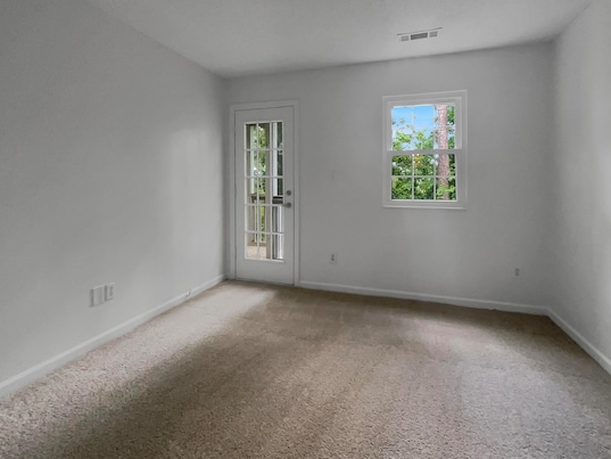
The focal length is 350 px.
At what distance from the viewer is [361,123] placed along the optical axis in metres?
3.87

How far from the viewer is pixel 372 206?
388cm

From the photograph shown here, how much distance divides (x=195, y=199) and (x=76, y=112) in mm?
1525

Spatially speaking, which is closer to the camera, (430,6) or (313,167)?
(430,6)

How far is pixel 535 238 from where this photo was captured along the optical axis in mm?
3375

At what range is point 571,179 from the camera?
2.89 metres

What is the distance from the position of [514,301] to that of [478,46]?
97.1 inches

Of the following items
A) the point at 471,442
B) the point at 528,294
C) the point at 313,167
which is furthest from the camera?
the point at 313,167

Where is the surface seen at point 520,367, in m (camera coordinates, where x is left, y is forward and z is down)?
(-1.45, 2.36, 0.93)

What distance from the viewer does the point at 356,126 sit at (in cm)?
389

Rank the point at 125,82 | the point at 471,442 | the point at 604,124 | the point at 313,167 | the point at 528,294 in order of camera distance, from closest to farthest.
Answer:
the point at 471,442 < the point at 604,124 < the point at 125,82 < the point at 528,294 < the point at 313,167

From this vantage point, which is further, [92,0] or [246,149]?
[246,149]

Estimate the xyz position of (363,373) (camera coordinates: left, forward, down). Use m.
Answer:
(-0.38, 2.27, 0.93)

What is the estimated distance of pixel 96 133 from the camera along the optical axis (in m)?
2.63

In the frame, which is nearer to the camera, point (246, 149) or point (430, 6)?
point (430, 6)

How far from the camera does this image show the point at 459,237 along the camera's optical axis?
3610 millimetres

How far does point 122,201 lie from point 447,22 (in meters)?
3.00

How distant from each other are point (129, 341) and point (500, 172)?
364 cm

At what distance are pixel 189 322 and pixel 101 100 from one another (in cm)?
191

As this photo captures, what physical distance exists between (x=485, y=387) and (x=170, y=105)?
345 cm

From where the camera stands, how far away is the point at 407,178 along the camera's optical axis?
3.80 m

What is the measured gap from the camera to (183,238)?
12.1ft

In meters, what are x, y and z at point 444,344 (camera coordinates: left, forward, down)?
(-1.07, 2.71, 0.89)
